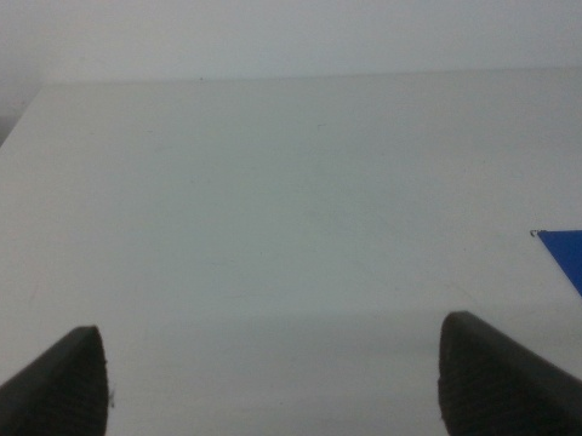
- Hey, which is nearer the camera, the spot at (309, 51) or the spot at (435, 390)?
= spot at (435, 390)
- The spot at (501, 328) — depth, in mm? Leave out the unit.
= 306
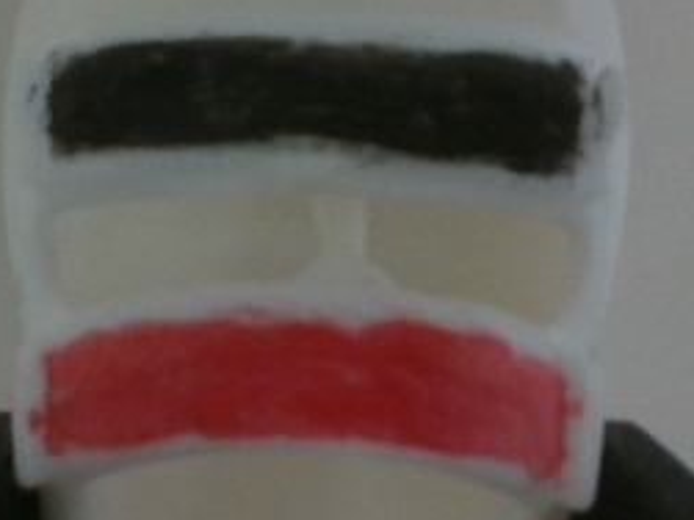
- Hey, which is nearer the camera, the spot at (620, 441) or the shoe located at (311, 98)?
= shoe located at (311, 98)
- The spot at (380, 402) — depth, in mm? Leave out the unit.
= 92
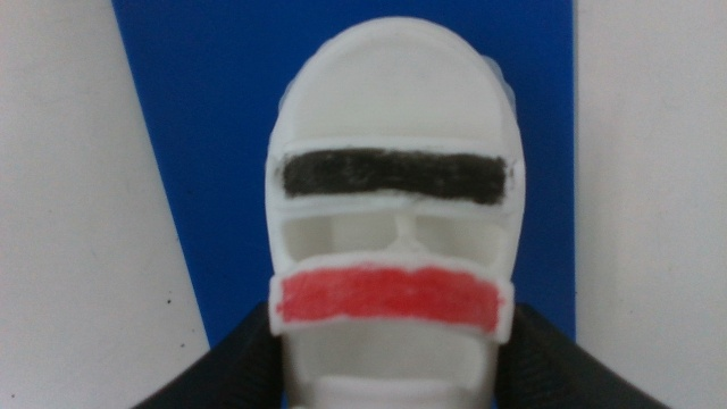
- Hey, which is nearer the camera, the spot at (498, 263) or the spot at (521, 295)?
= spot at (498, 263)
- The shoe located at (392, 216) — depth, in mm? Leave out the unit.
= 95
